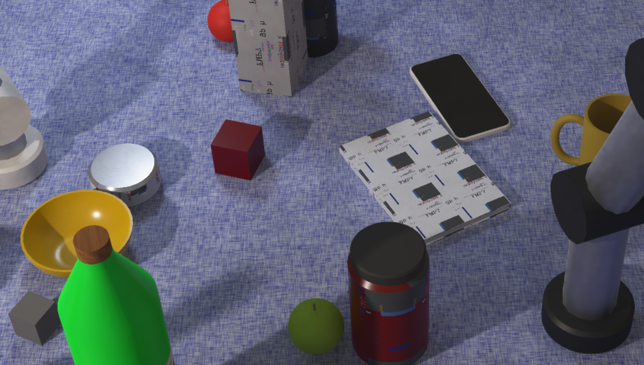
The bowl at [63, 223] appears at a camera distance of 4.8 ft.
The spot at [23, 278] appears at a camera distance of 4.6 ft.
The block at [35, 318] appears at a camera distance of 4.3 ft.
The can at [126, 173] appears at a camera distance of 4.8 ft.
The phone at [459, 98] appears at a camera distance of 5.2 ft.
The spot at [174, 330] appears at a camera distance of 4.4 ft.
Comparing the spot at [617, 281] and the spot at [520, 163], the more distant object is the spot at [520, 163].
